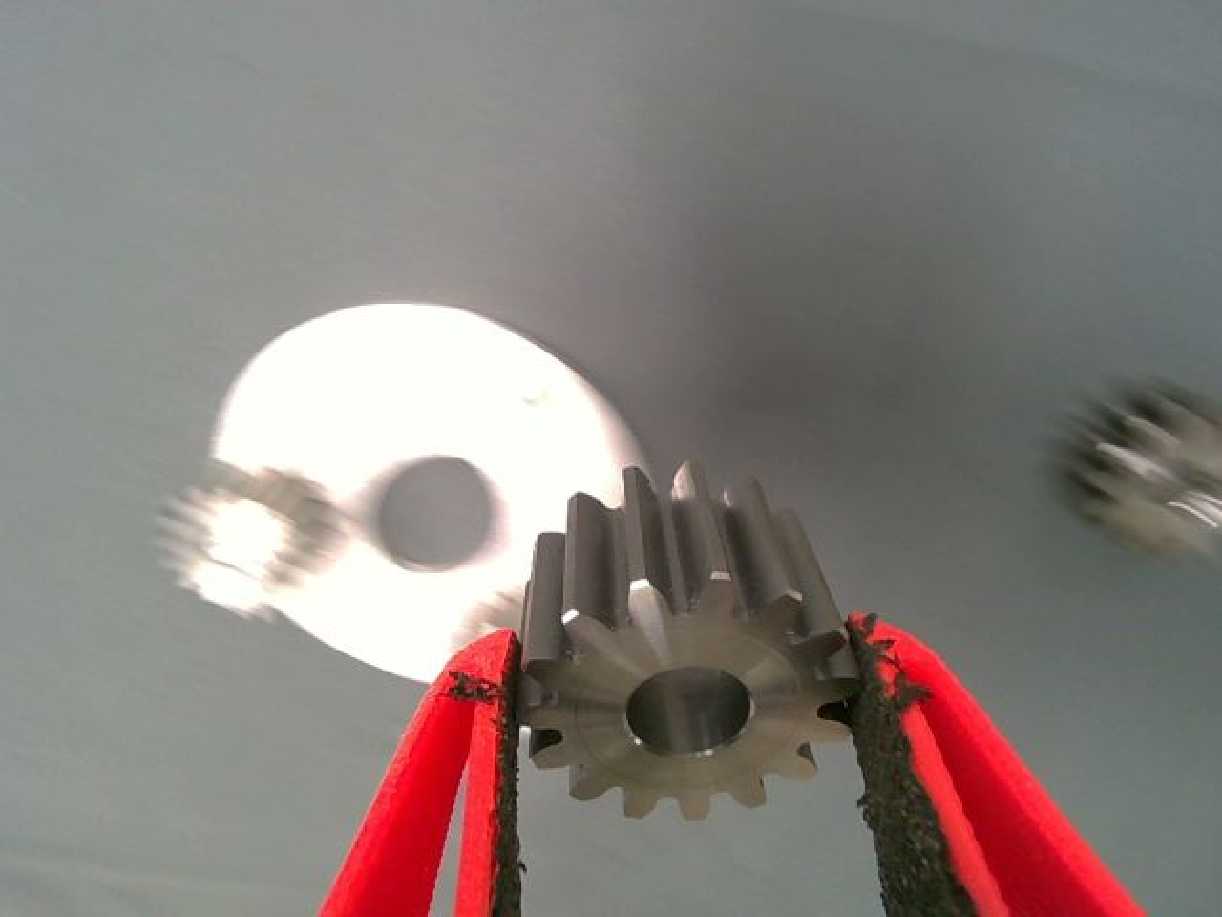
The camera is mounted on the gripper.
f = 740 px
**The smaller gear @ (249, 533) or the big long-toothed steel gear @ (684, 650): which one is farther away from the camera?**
The smaller gear

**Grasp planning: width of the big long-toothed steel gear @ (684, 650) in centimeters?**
About 3.7 cm

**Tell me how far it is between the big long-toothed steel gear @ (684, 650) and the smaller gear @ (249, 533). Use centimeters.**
About 18.0 cm

